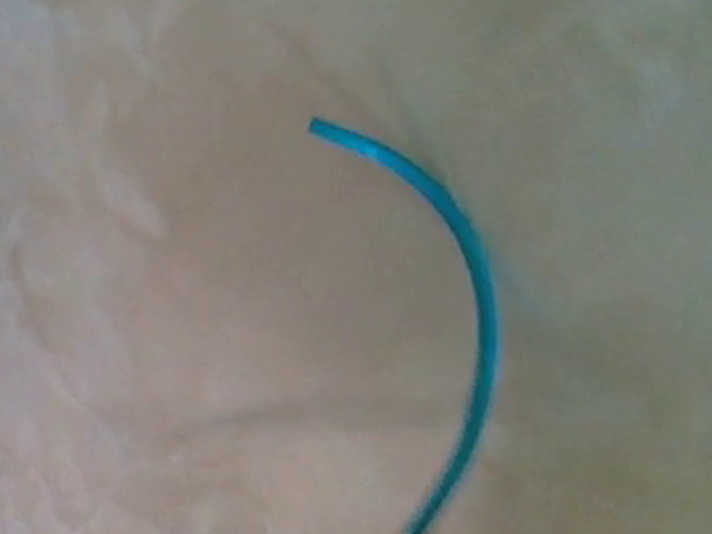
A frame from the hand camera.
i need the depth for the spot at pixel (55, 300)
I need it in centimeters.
Somewhere near 16.3cm.
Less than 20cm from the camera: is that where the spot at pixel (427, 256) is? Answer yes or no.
Yes.
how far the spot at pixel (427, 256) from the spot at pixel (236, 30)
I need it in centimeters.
About 3.8cm apart.
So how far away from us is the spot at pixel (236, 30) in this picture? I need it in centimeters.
I'd estimate 11.1cm.
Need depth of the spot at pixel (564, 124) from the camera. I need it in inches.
Depth: 3.3in.
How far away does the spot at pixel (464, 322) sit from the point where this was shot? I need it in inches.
Approximately 3.8in.
